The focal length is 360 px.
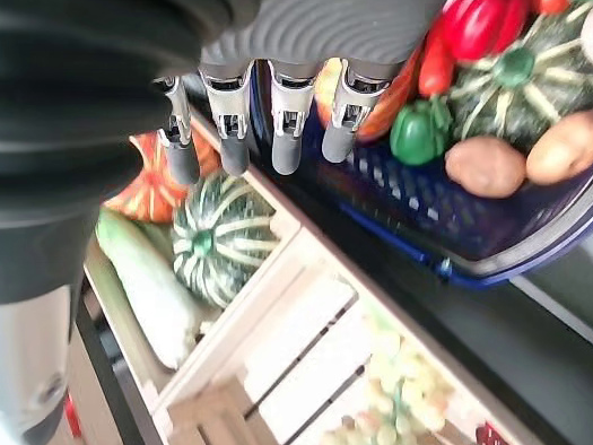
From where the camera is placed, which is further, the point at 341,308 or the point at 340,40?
the point at 341,308

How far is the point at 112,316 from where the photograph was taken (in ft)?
1.842

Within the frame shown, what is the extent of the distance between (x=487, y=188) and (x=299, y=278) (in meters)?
0.266

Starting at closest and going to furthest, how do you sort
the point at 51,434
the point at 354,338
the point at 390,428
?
the point at 51,434 < the point at 390,428 < the point at 354,338

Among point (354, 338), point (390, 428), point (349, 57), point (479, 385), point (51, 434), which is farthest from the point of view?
point (354, 338)

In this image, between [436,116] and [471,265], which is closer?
[471,265]

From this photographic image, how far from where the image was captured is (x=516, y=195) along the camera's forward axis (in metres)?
0.474

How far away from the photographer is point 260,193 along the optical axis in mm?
487

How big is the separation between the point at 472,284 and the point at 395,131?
9.96 inches

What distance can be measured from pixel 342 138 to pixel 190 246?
41.1cm

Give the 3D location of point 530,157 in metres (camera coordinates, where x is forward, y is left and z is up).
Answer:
(0.462, -0.275, 0.074)

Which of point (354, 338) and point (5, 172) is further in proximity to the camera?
point (354, 338)

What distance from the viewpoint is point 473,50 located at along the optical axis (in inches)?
17.62

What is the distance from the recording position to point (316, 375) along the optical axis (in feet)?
1.755

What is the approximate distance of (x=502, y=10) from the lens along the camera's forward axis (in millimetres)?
418

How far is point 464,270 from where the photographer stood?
1.302 feet

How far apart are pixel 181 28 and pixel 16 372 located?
0.220 feet

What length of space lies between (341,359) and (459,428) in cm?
16.3

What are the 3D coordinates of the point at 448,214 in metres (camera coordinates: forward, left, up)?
(0.470, -0.189, 0.008)

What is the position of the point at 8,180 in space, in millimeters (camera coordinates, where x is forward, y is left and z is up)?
(46, 39, 6)

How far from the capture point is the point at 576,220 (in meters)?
0.312

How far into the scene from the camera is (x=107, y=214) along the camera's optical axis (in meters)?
0.629

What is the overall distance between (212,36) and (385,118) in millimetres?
507
